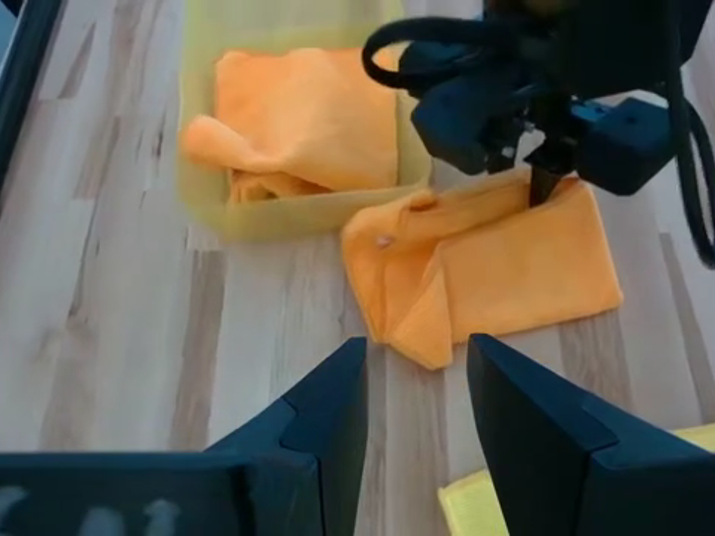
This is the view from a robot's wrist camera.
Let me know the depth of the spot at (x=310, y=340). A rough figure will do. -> I'd estimate 37 cm.
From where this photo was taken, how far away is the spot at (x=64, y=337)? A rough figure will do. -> About 40 cm from the camera.
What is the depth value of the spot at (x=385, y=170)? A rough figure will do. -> The depth is 38 cm.
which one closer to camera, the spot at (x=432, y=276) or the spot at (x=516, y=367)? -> Pretty sure it's the spot at (x=516, y=367).
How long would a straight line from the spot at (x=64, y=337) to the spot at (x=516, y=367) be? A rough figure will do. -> My estimate is 41 cm.
